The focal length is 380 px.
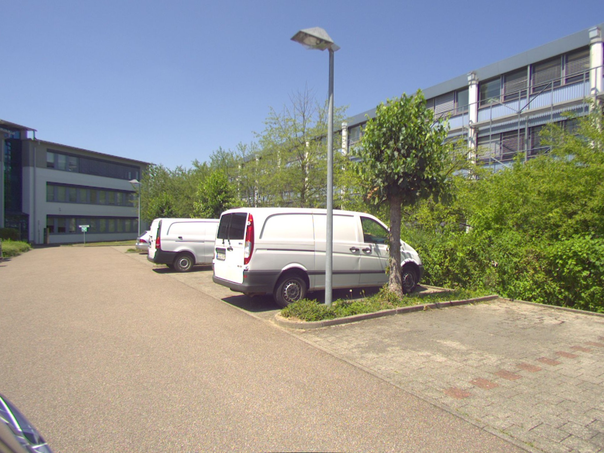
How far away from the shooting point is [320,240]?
7.40 metres

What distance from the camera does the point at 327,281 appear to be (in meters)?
7.43

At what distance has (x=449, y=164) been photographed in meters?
6.59

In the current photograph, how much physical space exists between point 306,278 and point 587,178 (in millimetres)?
5736

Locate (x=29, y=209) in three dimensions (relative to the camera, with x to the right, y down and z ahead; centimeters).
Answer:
(-2597, -158, 3634)

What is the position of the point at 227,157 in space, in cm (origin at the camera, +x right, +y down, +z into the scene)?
(-728, -656, 3723)

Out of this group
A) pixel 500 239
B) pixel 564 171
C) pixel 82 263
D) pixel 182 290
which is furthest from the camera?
pixel 82 263

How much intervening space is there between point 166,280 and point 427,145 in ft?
27.7

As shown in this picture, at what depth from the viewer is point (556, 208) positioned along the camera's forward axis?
27.1ft

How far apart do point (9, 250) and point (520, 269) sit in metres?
25.6

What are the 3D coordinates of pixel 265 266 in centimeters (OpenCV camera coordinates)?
(-64, 69, 671)

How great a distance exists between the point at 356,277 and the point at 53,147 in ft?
135

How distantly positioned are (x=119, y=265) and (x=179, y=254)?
478cm

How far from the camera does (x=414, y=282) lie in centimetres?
891

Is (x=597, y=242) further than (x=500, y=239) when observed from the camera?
No

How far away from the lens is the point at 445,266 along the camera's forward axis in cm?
944

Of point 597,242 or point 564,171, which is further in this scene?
point 564,171

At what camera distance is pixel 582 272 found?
22.4 ft

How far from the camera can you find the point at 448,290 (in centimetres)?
813

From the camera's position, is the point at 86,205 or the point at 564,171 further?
the point at 86,205

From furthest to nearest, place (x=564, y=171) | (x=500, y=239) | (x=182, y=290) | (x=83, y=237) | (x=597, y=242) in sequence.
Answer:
(x=83, y=237)
(x=182, y=290)
(x=500, y=239)
(x=564, y=171)
(x=597, y=242)

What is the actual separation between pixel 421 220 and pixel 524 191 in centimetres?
339

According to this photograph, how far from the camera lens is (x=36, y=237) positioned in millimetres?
36919
